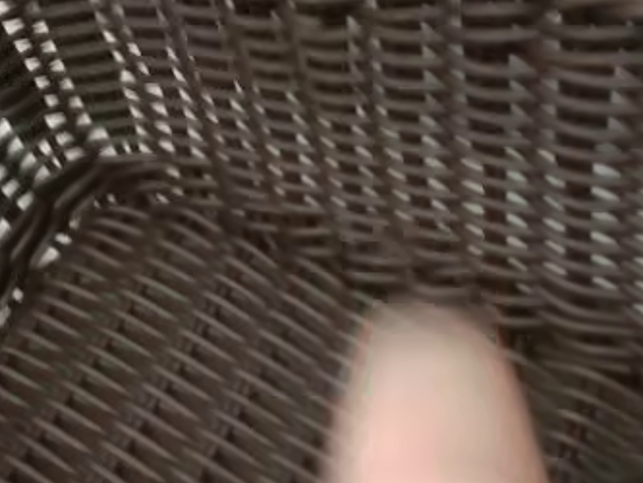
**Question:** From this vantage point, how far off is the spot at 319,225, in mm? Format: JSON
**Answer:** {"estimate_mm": 298}

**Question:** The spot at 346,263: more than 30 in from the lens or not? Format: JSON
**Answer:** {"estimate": false}

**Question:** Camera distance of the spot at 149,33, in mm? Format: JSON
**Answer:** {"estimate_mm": 294}

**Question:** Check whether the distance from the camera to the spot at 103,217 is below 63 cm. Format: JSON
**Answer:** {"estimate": true}

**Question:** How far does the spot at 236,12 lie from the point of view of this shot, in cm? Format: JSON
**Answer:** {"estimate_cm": 26.9}

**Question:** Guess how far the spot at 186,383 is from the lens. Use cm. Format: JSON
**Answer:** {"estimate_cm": 29.3}

